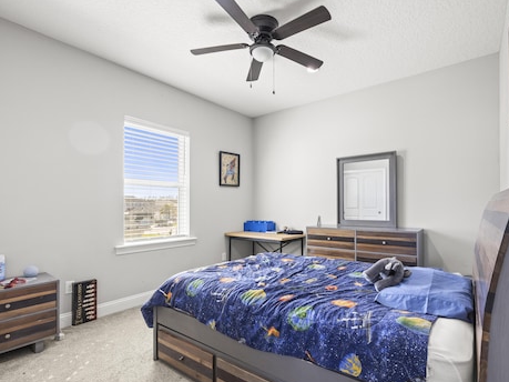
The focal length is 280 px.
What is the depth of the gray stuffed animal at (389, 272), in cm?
190.3
